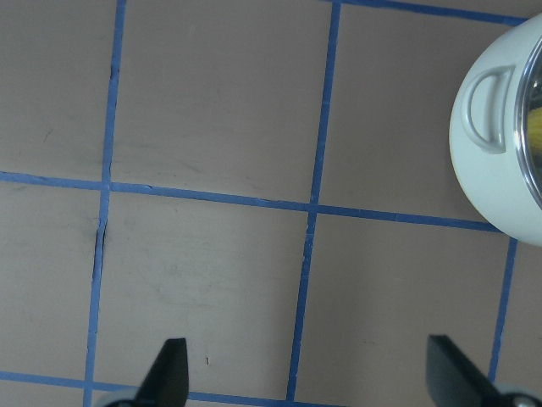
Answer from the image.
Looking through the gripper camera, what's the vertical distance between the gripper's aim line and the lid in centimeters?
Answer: 12.7 centimeters up
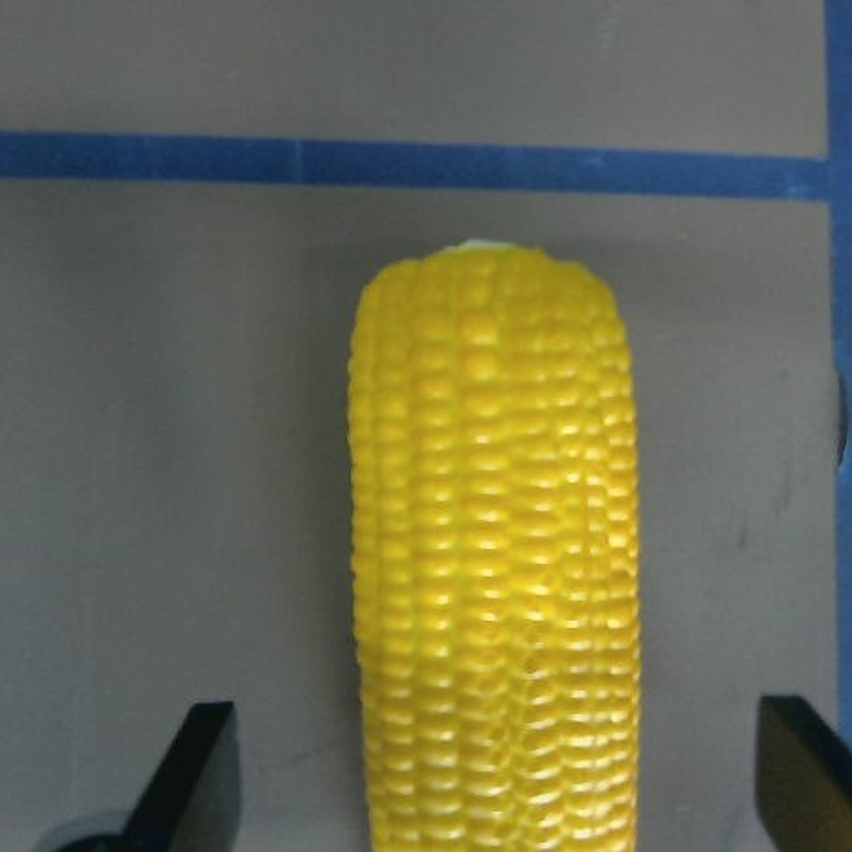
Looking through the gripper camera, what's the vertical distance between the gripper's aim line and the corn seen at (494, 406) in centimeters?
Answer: 6.1 centimeters up
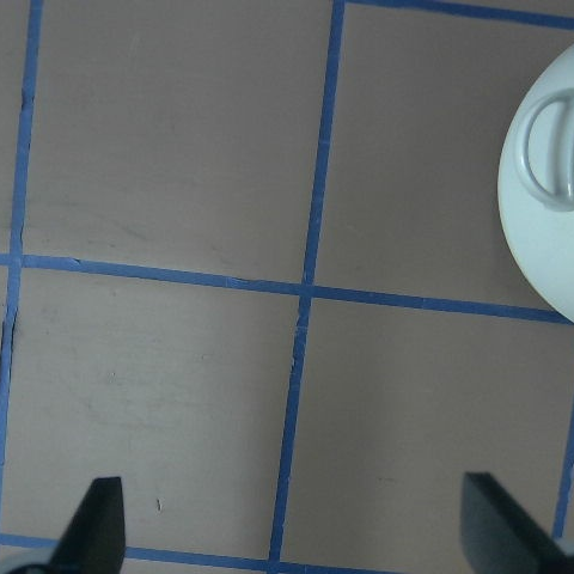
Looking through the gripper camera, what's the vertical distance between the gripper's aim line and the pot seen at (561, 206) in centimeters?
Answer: 8.9 centimeters up
